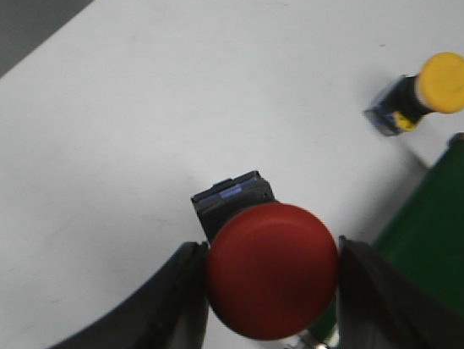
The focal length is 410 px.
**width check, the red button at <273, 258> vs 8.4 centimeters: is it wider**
No.

